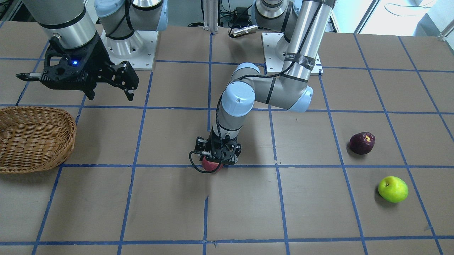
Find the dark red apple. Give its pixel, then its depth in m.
(360, 143), 0.850 m
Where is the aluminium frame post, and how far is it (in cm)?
(210, 7), 109.0 cm
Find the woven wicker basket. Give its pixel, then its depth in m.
(32, 139), 0.854 m
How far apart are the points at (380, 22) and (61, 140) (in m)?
3.001
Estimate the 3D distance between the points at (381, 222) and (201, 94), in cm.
77.1
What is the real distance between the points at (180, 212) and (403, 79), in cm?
109.4
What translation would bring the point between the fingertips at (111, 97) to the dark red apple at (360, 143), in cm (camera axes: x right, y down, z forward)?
72.9, 12.4, 27.2
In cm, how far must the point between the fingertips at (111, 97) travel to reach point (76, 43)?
18.3
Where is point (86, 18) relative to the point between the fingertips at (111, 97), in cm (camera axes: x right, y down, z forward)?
3.9, -10.6, -17.2
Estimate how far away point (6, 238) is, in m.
0.708
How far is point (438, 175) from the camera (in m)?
0.873
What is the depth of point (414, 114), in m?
1.002
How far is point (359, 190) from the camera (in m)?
0.835
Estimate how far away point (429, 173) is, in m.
0.877
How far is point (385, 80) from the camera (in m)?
1.091
